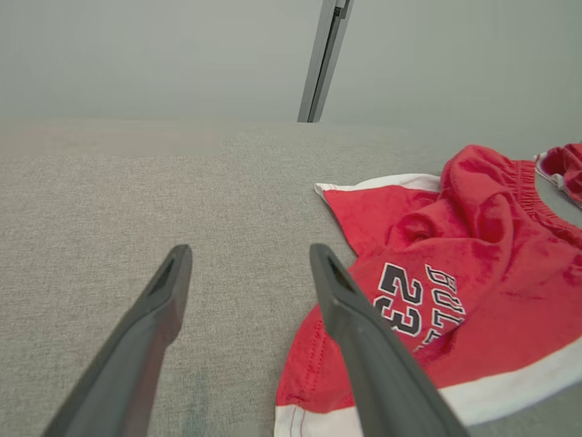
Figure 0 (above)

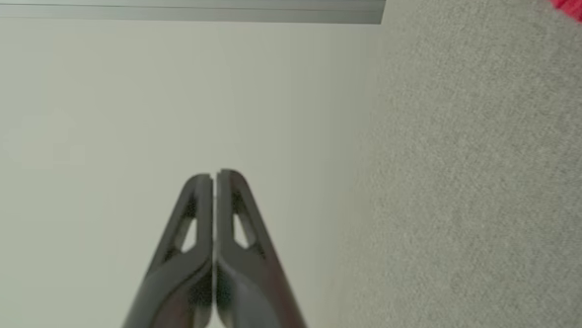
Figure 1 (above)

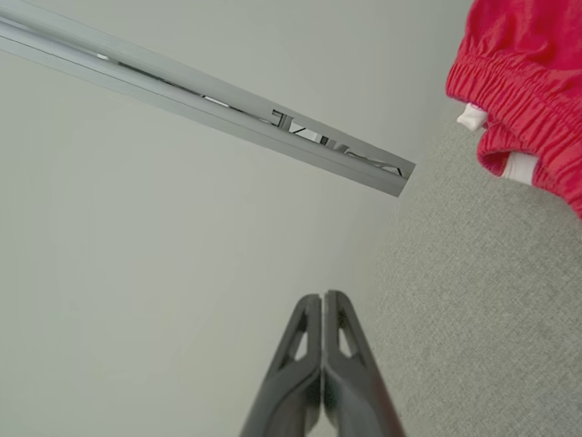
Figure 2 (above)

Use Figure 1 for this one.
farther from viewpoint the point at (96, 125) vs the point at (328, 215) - the point at (328, 215)
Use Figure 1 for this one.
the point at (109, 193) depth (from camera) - 79.9 cm
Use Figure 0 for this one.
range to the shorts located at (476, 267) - 21.6 cm
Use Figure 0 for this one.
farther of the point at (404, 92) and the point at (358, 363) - the point at (404, 92)
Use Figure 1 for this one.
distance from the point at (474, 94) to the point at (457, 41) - 3.6 cm
